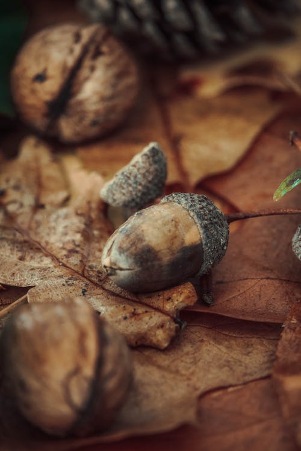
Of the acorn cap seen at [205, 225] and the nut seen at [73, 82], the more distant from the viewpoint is the nut.
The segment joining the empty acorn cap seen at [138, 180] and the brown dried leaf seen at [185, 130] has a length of 1.3 inches.
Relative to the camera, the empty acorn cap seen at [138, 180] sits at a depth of 6.4 inches.
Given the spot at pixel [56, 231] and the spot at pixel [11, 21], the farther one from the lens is the spot at pixel [11, 21].
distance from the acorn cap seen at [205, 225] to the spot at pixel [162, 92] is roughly 2.8 inches
